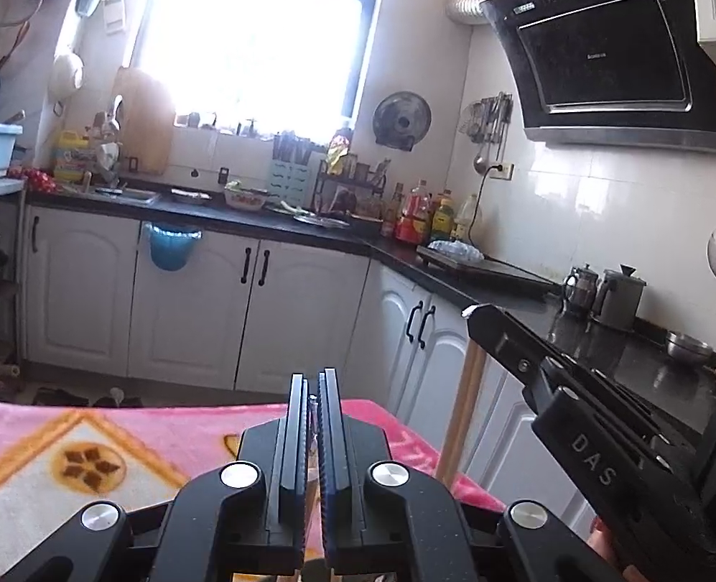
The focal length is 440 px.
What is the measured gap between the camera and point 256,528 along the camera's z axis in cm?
6.9

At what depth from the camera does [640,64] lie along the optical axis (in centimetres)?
96.5

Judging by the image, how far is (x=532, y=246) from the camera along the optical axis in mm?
1630

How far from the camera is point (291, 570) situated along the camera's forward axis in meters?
0.07

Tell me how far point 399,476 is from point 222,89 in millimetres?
2145

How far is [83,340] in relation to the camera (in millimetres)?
1357

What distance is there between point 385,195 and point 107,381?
1.47 m

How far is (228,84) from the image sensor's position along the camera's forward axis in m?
1.88

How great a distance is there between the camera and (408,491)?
0.248 feet

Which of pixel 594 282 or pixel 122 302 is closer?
pixel 594 282

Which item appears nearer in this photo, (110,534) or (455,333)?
(110,534)

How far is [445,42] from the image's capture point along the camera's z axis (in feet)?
6.80

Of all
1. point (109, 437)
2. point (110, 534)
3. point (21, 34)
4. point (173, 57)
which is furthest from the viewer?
point (173, 57)

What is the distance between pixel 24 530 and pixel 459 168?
7.218 ft

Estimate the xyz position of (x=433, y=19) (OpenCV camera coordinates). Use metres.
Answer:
(0.442, -1.433, 2.027)

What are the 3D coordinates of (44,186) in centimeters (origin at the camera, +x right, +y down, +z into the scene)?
(-100.6, -34.3, 114.8)

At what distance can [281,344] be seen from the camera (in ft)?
5.30

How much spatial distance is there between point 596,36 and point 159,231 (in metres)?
1.50

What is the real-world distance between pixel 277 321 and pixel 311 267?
23.0 centimetres

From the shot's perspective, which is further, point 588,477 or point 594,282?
point 594,282

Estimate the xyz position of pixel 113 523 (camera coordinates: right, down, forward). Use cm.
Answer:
(-4.0, 4.0, 5.9)

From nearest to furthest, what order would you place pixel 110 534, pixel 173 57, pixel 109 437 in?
pixel 110 534 < pixel 109 437 < pixel 173 57

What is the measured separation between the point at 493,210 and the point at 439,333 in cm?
91.4
